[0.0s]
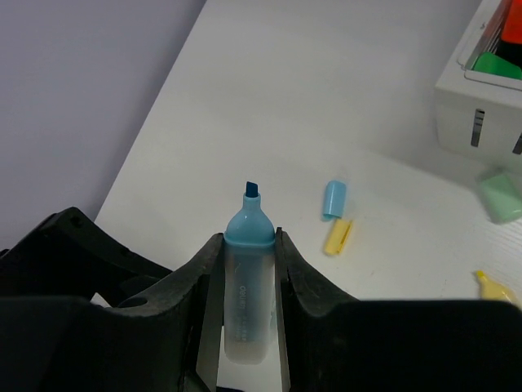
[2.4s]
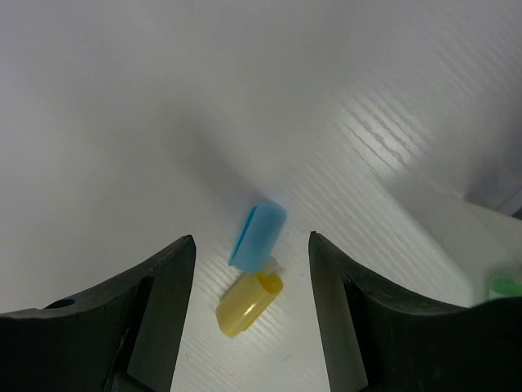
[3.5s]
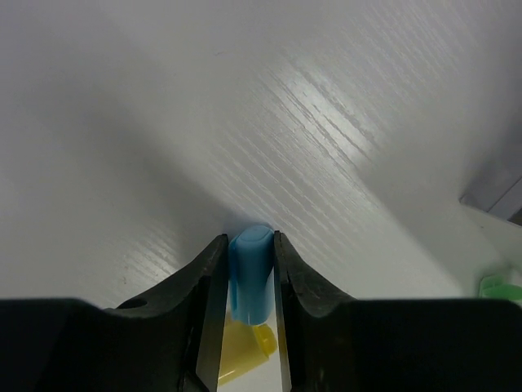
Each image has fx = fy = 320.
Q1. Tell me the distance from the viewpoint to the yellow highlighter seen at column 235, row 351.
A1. 150 mm

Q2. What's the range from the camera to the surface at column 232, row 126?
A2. 138 mm

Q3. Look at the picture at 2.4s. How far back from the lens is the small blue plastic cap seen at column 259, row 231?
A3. 179 mm

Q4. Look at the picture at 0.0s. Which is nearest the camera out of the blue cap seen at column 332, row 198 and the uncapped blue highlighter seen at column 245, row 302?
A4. the uncapped blue highlighter

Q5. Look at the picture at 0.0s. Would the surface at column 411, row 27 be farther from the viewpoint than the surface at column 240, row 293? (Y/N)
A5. Y

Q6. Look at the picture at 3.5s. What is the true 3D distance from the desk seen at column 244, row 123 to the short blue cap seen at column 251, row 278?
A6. 66 mm

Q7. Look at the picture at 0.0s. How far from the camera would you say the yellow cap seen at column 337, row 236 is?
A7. 349 mm

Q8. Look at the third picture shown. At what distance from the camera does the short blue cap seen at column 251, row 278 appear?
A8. 136 mm

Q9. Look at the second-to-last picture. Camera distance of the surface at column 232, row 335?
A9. 193 mm

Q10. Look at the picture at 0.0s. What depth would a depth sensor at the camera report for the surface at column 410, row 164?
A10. 343 mm

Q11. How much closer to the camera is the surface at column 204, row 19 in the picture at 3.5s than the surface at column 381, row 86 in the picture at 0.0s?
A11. 253 mm

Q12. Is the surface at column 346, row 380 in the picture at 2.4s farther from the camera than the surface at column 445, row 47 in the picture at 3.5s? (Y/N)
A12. N

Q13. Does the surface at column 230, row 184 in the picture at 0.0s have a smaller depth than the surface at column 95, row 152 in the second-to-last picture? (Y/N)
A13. N

